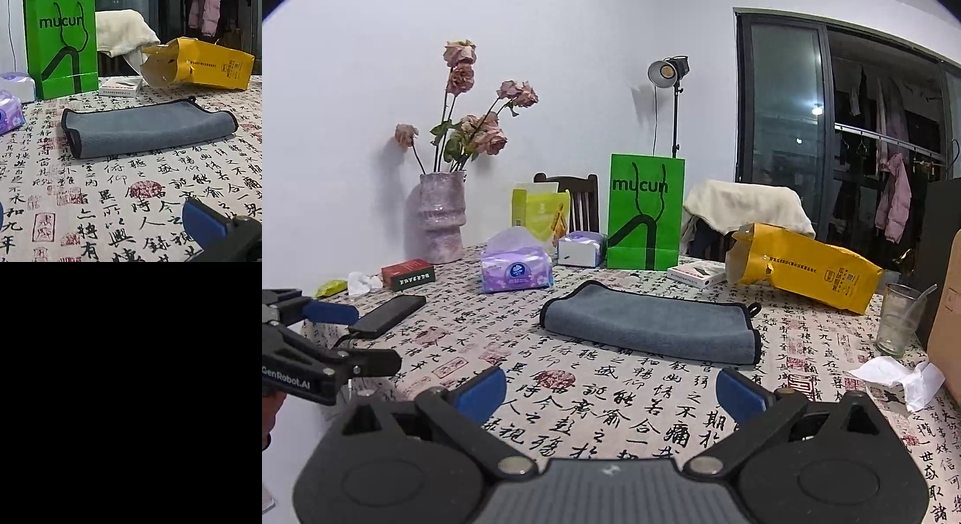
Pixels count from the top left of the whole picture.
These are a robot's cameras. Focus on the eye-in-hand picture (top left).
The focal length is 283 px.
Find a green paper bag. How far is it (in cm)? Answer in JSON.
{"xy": [62, 45], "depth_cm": 71.2}
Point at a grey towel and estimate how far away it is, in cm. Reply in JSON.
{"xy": [148, 128], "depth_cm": 47.4}
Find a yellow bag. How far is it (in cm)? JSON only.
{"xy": [201, 64], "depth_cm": 67.3}
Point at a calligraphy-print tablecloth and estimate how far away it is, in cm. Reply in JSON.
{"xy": [94, 205], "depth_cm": 31.9}
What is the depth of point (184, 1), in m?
3.34
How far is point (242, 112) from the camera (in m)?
0.59
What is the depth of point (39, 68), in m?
0.71
